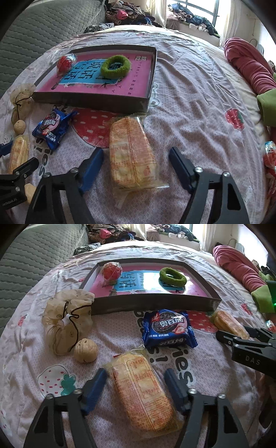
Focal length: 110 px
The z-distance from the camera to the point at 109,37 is 0.399 m.
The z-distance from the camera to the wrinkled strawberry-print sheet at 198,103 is 0.167 m.
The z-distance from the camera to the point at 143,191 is 0.089 m.
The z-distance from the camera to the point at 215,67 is 0.284 m.
